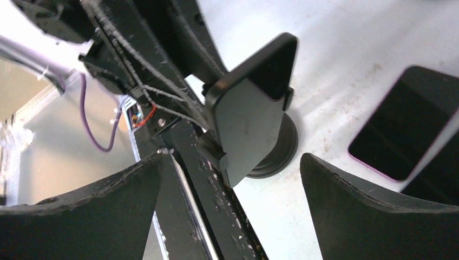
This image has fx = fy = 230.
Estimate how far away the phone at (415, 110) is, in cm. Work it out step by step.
Real span ≈ 14.6 cm
Edge pixels: (373, 168), (442, 73)
Span in pixels = √((442 − 373)² + (168 − 73)²) = 117 px
Depth = focal length × real span / span in pixels = 230 × 14.6 / 117 = 28.7 cm
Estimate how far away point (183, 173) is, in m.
0.387
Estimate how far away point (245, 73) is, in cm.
11.8
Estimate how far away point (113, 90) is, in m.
0.397
